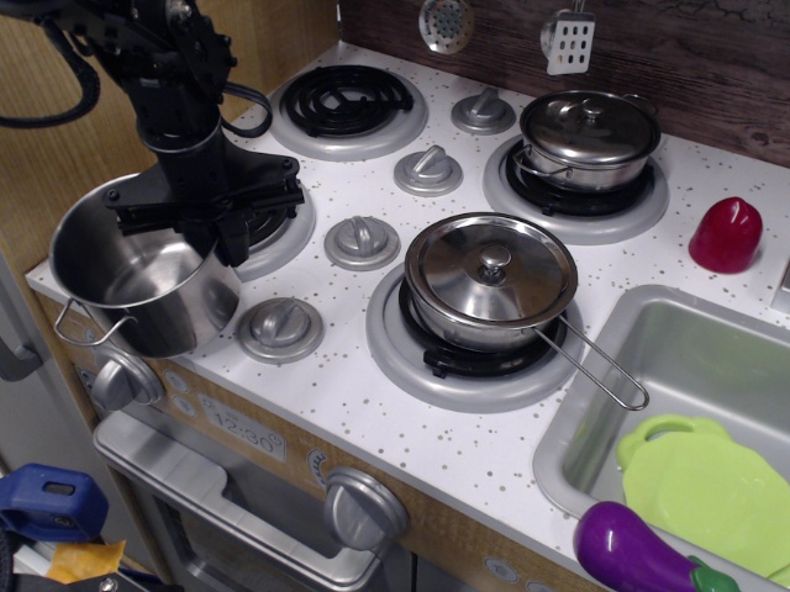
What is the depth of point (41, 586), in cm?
25.8
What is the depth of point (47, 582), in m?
0.259
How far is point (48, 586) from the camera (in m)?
0.258
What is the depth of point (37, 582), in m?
0.259
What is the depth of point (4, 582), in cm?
26.0
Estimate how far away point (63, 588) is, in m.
0.258
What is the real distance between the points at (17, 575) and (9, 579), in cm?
0.3
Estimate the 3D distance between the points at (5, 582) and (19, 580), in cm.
0.5
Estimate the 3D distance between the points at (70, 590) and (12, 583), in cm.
2.1
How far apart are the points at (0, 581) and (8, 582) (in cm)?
0.3
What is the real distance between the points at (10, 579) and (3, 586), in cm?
0.3
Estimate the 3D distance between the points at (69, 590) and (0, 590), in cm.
2.4
